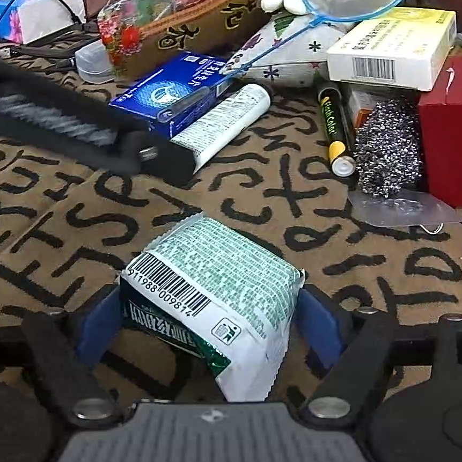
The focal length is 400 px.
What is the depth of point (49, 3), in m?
0.460
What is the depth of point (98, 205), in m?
0.225
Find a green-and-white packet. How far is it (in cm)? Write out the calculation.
Location: (205, 275)
Opposite edges: (172, 229), (283, 357)
Span in the image = sqrt((283 - 172)^2 + (357 - 229)^2) = 169 px
True span ≈ 5.9 cm
Distance = focal length * true span / span in the image = 400 * 5.9 / 169 = 14.0 cm
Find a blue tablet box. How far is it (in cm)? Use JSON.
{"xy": [184, 74], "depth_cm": 31.8}
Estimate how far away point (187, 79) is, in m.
0.312
